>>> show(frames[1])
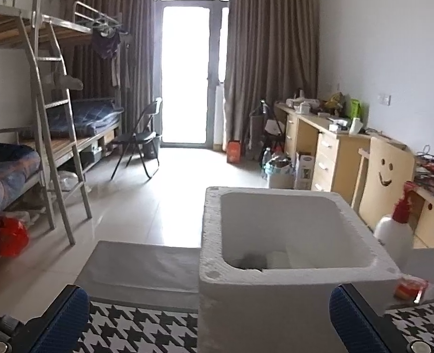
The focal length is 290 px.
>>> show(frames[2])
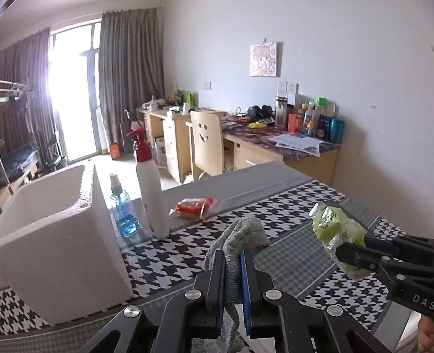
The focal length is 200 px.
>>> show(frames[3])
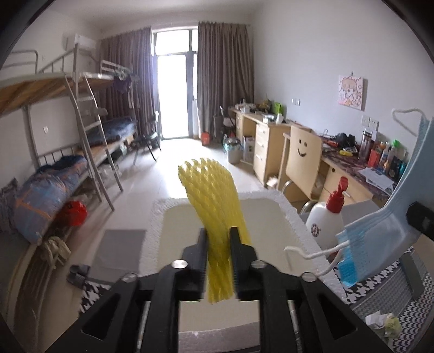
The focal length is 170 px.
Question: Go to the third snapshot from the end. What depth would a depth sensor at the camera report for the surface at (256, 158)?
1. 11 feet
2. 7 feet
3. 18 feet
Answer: 1

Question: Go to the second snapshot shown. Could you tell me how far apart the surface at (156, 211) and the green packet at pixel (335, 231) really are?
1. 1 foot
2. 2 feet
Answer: 1

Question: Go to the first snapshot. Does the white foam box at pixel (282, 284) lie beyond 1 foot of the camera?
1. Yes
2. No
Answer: 2

